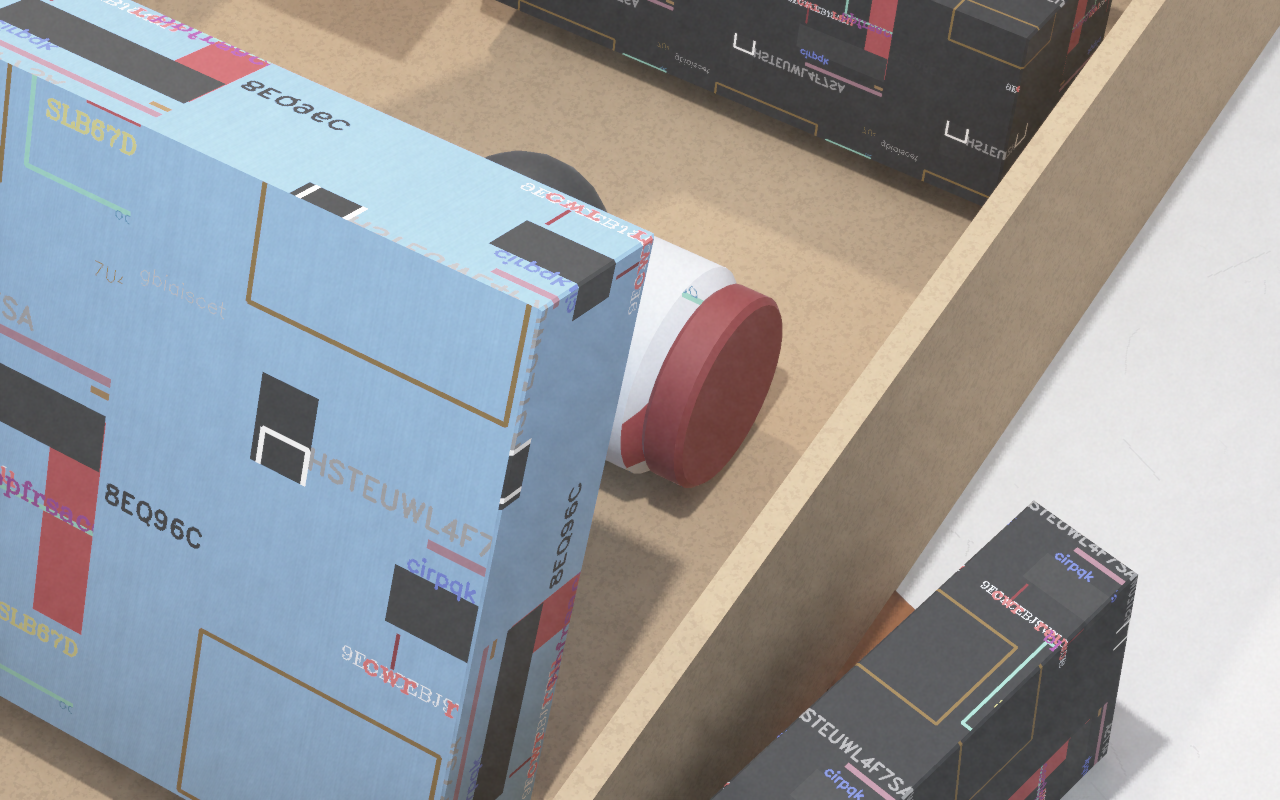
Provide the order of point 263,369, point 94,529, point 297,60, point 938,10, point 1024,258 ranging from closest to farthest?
point 263,369 < point 94,529 < point 1024,258 < point 938,10 < point 297,60

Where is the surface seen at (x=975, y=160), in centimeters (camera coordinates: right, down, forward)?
(11.5, -8.2, 101.5)

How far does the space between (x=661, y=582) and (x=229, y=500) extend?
17.8cm

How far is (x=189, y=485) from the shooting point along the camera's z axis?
83.1 centimetres

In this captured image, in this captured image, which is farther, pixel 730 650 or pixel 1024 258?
pixel 1024 258

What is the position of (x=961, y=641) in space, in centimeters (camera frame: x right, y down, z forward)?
(8.9, 6.7, 82.2)

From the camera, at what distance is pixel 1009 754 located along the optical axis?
2.752 ft

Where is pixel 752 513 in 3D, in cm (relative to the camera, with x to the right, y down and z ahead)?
(3.7, 3.7, 96.8)

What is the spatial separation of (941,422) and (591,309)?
0.18m

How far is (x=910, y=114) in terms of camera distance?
1.02m

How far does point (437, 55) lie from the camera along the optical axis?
110.2cm

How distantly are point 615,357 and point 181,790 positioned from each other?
0.20m

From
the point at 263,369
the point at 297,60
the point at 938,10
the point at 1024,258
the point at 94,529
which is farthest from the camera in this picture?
the point at 297,60

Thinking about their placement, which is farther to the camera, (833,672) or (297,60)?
(297,60)

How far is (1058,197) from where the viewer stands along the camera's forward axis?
3.043 feet

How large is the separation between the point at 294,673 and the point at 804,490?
153mm

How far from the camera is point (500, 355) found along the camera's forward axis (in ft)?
2.49

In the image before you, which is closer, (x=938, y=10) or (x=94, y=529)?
(x=94, y=529)

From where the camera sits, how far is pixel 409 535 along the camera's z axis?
2.614 feet

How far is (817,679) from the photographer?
2.994 feet

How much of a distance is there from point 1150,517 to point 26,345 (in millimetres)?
366

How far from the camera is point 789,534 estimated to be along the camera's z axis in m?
0.82

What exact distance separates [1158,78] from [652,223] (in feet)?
0.61
